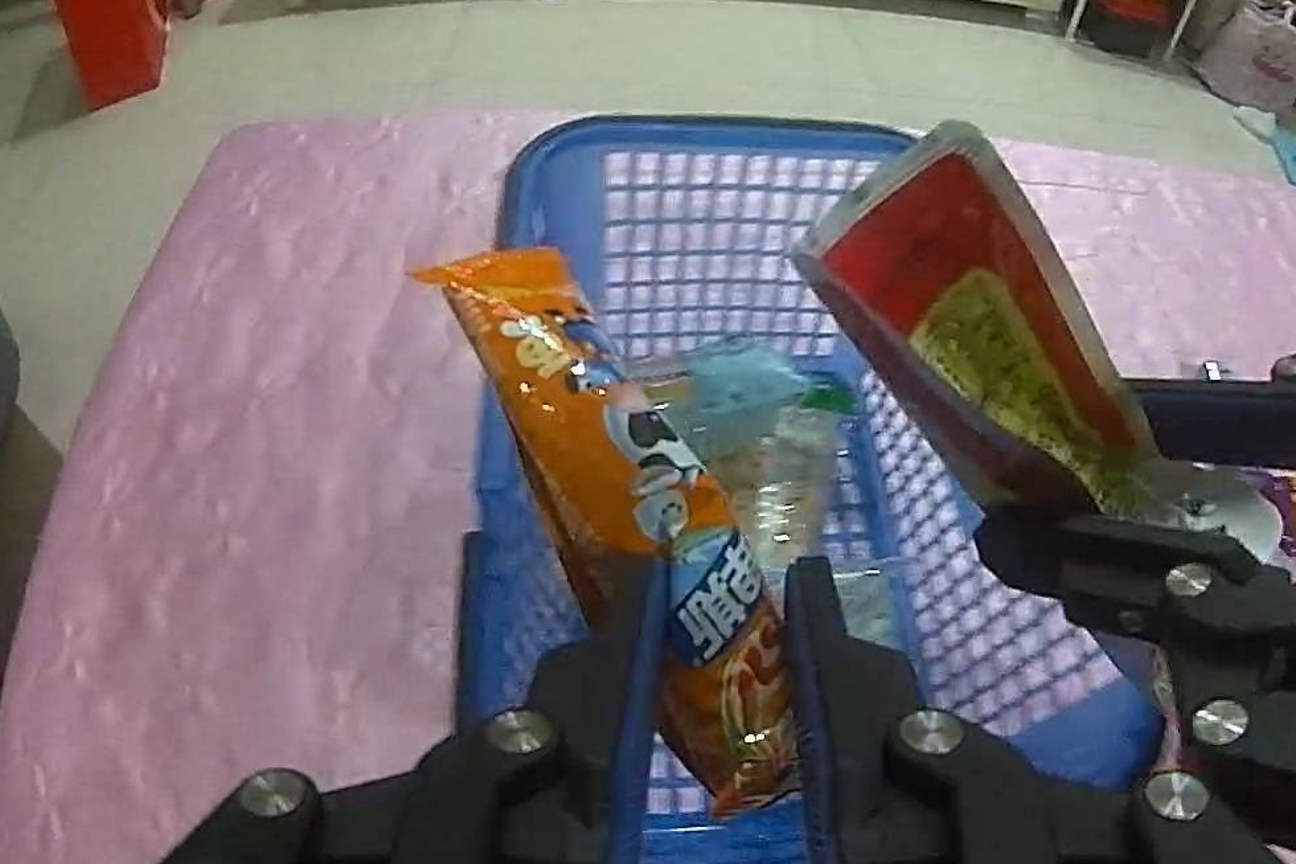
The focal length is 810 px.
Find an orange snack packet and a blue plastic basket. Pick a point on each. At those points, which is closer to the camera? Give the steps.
Orange snack packet: pixel (614, 476), depth ≈ 12.1 cm
Blue plastic basket: pixel (673, 225), depth ≈ 32.7 cm
Comparison: 12.1 < 32.7
Closer to the camera: orange snack packet
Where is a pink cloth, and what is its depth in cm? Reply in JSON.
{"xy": [240, 601], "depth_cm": 28.1}
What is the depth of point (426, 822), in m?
0.062
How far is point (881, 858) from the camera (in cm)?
6.3
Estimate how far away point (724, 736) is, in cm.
10.8
